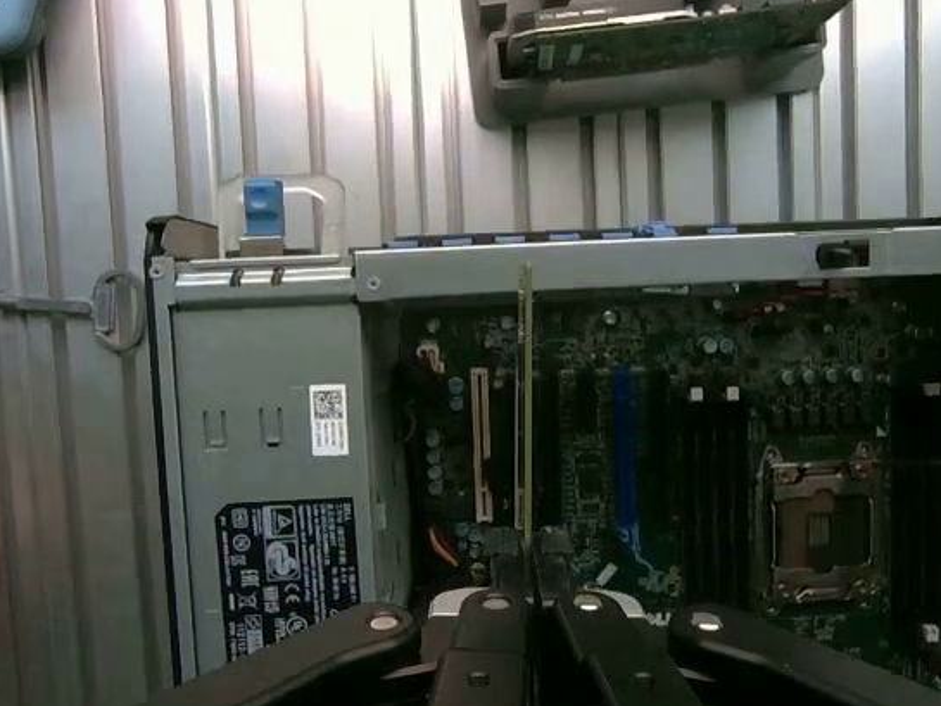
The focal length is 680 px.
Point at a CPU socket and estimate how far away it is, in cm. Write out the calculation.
Position in the image: (822, 549)
Opposite edges: (819, 461), (823, 601)
Size in the image = √((823 − 819)² + (601 − 461)²) = 140 px
Real size ≈ 8.4 cm
Distance from the camera = focal length × real size / size in the image = 680 × 8.4 / 140 = 40.8 cm
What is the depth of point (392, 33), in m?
0.397
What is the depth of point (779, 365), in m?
0.395
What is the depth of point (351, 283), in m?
0.237
